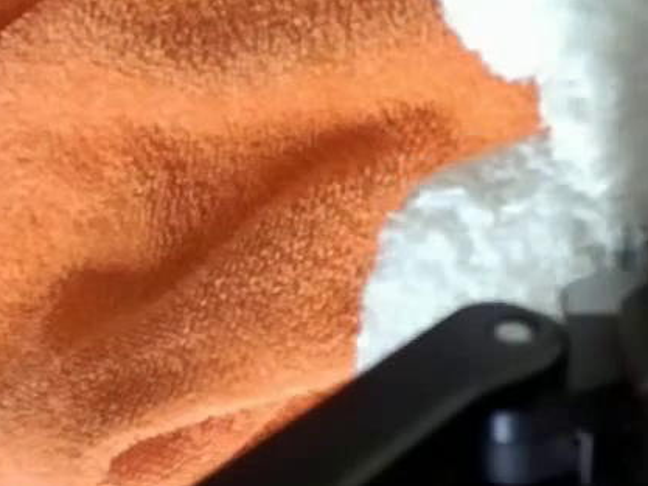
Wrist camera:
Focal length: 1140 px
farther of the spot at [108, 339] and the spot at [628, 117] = spot at [108, 339]
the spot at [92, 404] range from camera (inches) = 10.9
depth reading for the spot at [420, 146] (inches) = 10.6
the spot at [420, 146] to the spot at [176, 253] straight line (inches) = 2.6
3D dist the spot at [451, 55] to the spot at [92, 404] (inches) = 4.5
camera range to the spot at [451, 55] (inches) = 10.2
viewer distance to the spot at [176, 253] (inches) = 11.4
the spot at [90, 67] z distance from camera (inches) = 11.0
